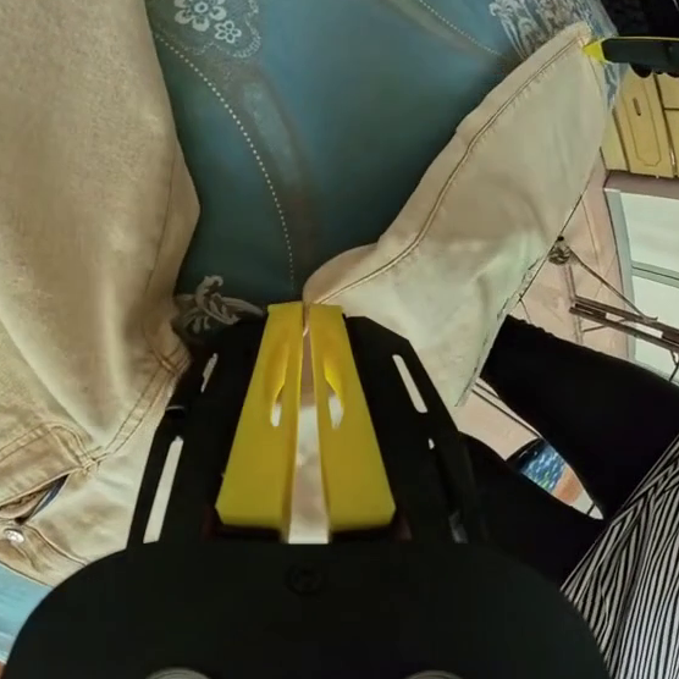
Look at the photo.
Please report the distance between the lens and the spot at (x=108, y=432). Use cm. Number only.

21.0

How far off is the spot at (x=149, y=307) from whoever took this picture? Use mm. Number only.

217

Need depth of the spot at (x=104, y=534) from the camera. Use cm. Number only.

27.4

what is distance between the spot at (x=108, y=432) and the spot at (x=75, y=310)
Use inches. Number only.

3.8

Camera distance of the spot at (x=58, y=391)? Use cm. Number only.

17.8

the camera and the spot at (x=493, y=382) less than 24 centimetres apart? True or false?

false

